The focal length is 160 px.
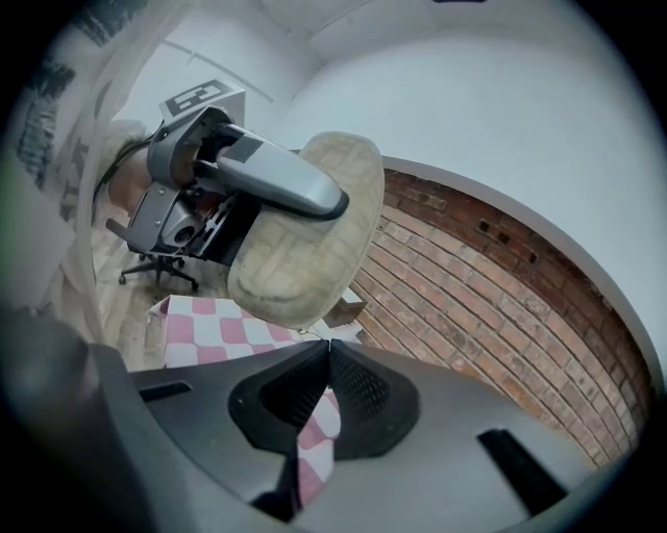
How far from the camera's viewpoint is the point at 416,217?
55.3 centimetres

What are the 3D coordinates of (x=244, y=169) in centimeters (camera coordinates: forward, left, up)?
(9.2, 6.3, 6.8)

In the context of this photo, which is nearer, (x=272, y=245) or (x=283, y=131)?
(x=272, y=245)

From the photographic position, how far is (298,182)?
98 millimetres

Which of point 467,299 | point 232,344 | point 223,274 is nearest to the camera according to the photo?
point 232,344

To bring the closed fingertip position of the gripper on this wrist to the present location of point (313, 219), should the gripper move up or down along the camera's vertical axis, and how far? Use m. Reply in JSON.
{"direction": "up", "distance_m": 0.086}

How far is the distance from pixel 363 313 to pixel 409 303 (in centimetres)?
18.9

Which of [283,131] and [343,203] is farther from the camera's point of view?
[283,131]

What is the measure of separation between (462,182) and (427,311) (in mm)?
433

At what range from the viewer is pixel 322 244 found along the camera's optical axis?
0.354 feet

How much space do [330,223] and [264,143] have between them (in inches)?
3.14

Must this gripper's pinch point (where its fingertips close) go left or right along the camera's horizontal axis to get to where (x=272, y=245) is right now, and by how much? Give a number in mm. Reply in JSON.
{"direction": "left", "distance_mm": 38}

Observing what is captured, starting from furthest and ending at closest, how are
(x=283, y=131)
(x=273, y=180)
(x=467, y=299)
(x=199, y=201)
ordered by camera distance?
(x=283, y=131), (x=467, y=299), (x=199, y=201), (x=273, y=180)

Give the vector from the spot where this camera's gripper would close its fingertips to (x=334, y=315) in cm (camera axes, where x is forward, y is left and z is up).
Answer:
(33.7, -0.6, -9.4)

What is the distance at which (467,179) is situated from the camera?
1.131 feet

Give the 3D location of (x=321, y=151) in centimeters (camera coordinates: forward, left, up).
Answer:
(11.6, 1.1, 9.6)

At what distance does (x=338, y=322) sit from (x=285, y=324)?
0.382 m

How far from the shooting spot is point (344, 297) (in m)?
0.449

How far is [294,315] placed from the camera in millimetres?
105

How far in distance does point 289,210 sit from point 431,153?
56.8 centimetres

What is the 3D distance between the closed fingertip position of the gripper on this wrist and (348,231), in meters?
0.079

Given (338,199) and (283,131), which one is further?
(283,131)

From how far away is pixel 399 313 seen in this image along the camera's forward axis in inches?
20.90

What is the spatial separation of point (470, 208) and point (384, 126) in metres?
0.496

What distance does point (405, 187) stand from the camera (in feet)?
1.942

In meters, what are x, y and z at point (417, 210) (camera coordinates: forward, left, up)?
(0.552, -0.322, 0.212)

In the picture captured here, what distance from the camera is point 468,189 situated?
38.1 centimetres
